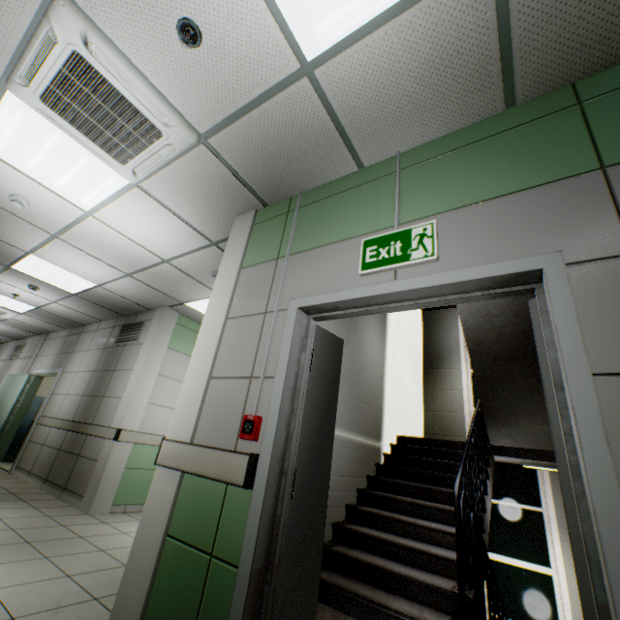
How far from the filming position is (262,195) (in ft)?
9.46

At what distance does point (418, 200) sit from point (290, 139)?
3.53 feet

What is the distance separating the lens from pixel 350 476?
13.4 ft

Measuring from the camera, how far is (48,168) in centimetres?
296

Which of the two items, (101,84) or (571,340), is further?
(101,84)

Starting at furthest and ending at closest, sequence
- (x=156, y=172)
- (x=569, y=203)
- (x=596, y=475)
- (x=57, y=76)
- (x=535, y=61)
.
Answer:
(x=156, y=172), (x=57, y=76), (x=535, y=61), (x=569, y=203), (x=596, y=475)

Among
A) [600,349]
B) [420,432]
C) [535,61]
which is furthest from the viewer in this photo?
[420,432]

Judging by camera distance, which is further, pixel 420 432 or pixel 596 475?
pixel 420 432

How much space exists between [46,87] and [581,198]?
11.1ft

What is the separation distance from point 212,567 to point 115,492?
407 cm

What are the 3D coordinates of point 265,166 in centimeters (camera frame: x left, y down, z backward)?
(37, -120, -258)

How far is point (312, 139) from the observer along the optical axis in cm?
231

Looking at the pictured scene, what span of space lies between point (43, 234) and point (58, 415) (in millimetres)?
4158

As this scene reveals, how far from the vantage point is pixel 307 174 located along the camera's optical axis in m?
2.60

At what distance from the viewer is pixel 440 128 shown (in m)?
2.10

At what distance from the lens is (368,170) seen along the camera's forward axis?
2416 millimetres

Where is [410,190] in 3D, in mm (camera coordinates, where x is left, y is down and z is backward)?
(-677, -807, -2092)

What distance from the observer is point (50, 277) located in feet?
17.4

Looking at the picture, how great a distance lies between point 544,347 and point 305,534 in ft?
5.63

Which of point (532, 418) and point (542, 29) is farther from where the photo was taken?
point (532, 418)

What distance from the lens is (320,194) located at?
2633 mm

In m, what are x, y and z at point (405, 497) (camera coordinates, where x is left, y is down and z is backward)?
(-1.22, 2.40, -3.97)

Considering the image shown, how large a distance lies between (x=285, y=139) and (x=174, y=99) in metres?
0.80
